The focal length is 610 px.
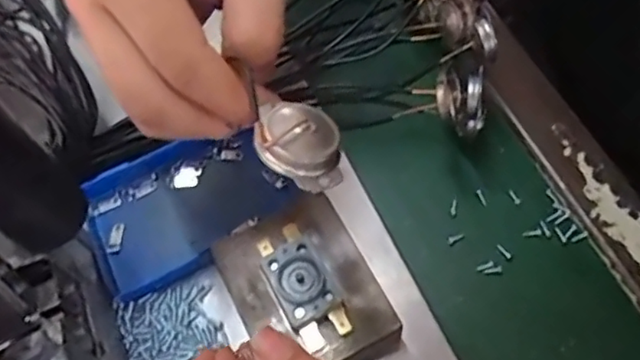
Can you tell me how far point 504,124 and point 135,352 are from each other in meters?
0.244

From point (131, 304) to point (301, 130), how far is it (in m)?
0.178

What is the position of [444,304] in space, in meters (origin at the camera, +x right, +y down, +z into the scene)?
(0.067, 0.067, 0.324)

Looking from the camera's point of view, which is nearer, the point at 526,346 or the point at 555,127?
the point at 526,346

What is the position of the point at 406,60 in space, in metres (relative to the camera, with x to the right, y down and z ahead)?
(0.055, -0.076, 0.388)

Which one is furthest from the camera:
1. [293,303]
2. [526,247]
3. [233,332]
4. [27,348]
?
[526,247]

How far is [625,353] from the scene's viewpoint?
306mm

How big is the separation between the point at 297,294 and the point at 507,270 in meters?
0.125

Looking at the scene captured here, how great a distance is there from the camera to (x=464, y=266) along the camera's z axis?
0.333 meters

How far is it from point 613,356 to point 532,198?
0.305ft

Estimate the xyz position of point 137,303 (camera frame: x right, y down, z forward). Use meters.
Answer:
(-0.095, 0.064, 0.314)

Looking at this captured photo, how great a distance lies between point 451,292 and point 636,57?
156 millimetres

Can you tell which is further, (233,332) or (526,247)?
(526,247)

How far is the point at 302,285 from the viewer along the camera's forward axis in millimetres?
276

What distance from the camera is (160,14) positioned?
0.206 meters

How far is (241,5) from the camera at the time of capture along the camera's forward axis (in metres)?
0.215

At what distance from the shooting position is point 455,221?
1.128 ft

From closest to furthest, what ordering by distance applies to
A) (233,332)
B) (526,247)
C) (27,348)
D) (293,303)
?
1. (27,348)
2. (293,303)
3. (233,332)
4. (526,247)

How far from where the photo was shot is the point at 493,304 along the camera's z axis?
0.323 meters

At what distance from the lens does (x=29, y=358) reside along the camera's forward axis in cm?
22.8

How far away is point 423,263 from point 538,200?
7.8 cm

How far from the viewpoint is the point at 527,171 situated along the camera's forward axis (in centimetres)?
35.6
